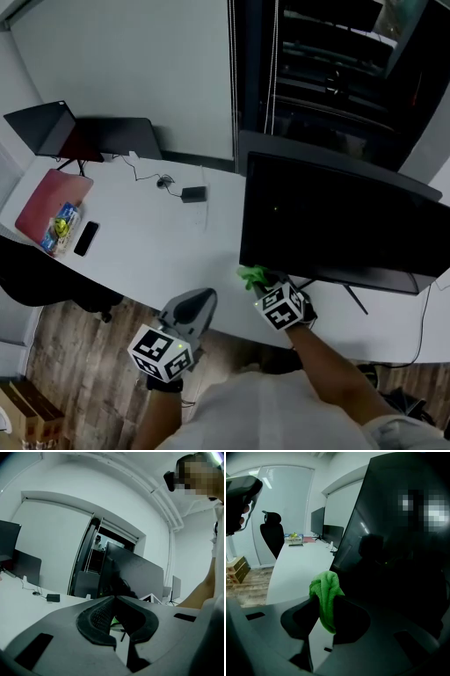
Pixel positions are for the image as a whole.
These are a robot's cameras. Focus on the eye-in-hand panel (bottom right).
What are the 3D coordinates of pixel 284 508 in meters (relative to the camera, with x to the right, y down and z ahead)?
(-1.029, -1.151, 0.818)

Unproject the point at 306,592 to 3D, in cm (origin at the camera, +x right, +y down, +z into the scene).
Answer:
(-12.1, 11.4, 23.1)

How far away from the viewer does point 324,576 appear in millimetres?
97

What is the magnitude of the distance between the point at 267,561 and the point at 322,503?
189.2 centimetres

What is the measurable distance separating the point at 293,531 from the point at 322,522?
93.0 cm

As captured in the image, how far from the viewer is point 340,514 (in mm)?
897

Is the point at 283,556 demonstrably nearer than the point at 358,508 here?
No

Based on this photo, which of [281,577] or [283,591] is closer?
[283,591]

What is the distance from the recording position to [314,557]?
47.5cm

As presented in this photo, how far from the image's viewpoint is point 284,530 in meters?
1.04

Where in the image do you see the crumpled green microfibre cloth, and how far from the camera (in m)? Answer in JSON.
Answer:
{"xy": [324, 591], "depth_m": 0.089}

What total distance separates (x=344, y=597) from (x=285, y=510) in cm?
172.9

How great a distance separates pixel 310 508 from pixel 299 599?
1.69m

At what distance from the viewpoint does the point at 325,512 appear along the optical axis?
121.7cm

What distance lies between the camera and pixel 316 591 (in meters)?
0.09

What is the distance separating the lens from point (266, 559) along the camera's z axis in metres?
1.03

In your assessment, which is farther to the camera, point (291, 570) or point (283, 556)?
point (283, 556)

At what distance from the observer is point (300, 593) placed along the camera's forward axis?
21.5 cm
